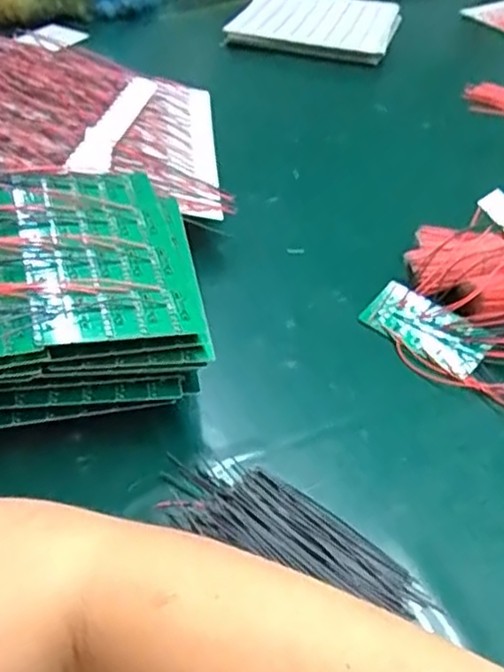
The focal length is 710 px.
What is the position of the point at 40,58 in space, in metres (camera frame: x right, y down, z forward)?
(-0.203, -0.265, 0.702)

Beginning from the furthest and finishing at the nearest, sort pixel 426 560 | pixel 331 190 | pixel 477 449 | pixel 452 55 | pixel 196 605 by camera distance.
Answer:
pixel 452 55, pixel 331 190, pixel 477 449, pixel 426 560, pixel 196 605

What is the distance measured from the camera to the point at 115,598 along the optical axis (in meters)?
0.215

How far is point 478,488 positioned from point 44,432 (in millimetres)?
285

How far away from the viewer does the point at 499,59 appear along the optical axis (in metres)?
1.047

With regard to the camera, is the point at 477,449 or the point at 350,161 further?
the point at 350,161

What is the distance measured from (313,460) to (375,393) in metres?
0.079

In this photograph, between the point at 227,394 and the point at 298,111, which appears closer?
the point at 227,394

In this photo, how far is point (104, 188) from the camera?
1.774 feet

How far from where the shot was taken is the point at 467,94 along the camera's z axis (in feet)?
2.973

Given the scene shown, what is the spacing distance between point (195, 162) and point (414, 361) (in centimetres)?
28.4

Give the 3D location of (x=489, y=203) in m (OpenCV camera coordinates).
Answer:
(0.195, -0.109, 0.590)

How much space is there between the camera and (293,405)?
0.503 metres

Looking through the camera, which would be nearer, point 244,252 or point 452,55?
point 244,252

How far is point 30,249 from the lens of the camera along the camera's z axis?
0.471 meters

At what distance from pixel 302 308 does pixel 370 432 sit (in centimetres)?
13.9

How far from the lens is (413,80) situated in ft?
3.167

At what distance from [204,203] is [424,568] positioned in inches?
14.14

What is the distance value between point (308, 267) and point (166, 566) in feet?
1.440

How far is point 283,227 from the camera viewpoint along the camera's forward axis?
684 mm

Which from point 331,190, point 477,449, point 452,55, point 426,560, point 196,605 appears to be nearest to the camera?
point 196,605

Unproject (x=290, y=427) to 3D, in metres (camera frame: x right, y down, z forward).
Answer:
(0.026, 0.063, 0.488)

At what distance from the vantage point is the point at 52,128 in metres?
0.648
